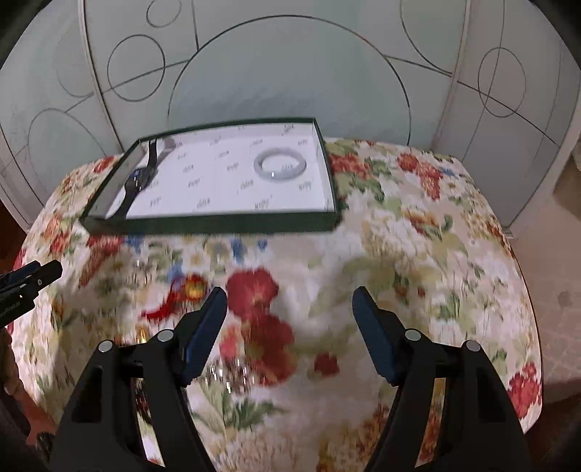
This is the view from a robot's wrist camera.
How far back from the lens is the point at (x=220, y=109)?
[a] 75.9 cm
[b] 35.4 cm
[b]

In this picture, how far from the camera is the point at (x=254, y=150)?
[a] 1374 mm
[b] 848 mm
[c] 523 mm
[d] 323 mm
[d]

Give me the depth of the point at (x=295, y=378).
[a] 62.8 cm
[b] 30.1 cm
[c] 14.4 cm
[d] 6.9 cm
[c]

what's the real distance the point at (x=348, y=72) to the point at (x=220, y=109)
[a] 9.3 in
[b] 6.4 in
[a]

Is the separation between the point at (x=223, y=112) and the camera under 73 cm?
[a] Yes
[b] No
[a]

